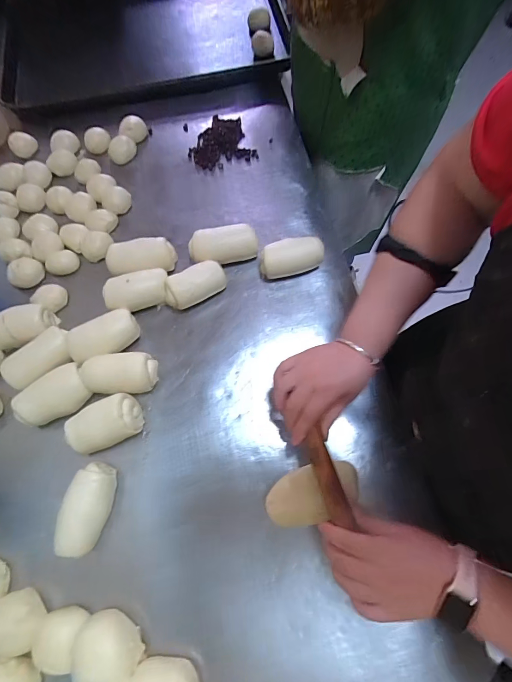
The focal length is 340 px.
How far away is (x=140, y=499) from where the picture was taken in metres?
0.428

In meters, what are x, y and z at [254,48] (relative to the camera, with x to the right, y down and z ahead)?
(-0.001, -0.651, 0.823)

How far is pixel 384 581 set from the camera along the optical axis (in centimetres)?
30.6

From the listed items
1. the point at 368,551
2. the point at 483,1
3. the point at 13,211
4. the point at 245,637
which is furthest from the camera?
the point at 13,211

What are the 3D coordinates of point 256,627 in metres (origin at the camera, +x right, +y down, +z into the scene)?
(0.001, 0.332, 0.363)

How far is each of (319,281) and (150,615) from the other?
50.2 cm

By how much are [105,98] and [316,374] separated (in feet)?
2.451

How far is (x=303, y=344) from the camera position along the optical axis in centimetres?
50.6

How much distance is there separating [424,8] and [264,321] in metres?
0.478

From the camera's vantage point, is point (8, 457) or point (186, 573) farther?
point (8, 457)

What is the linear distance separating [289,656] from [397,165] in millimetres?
829

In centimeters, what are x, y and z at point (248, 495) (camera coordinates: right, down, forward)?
(-0.9, 20.1, 42.1)

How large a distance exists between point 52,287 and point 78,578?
0.412 meters

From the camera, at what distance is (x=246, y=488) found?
0.424m

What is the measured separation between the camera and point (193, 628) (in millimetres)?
364

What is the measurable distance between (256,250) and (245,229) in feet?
0.115

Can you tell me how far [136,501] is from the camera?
42.8cm

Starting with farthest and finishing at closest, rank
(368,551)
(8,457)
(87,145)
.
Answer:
1. (87,145)
2. (8,457)
3. (368,551)

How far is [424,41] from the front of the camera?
529mm

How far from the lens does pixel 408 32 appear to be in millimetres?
521

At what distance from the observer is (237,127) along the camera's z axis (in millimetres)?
686

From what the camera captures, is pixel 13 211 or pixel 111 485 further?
pixel 13 211

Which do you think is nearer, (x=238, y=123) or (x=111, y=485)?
(x=111, y=485)
